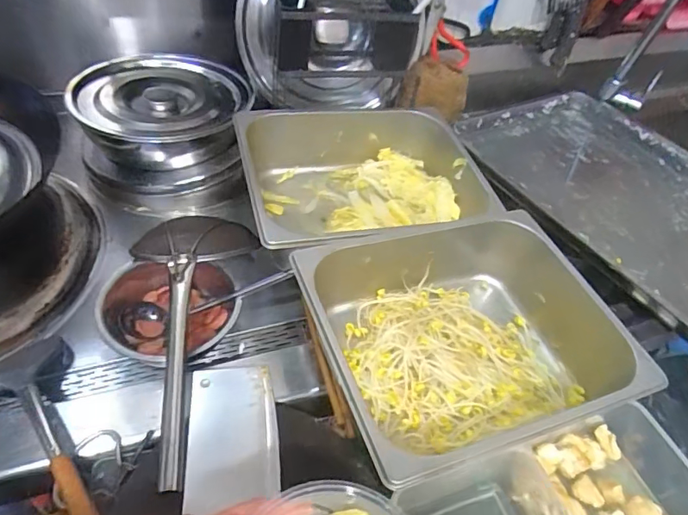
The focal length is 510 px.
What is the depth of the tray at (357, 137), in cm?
72.3
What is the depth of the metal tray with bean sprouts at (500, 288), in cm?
55.8
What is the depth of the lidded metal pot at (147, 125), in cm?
84.8
